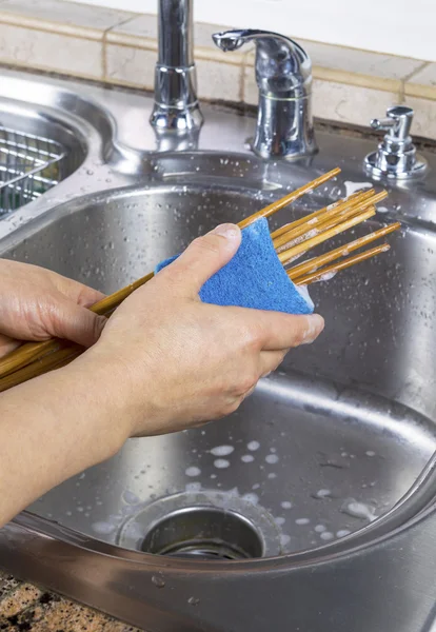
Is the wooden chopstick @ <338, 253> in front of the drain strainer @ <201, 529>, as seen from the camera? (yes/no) Yes
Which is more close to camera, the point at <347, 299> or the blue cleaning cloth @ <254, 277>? That would be the blue cleaning cloth @ <254, 277>.
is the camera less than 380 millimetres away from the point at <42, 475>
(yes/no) No
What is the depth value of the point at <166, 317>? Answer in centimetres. Roughly 72.7 centimetres.
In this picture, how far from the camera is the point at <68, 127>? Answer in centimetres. Somewhere near 120.0 centimetres.
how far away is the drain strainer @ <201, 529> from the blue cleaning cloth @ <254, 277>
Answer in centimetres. I get 30.5 centimetres.
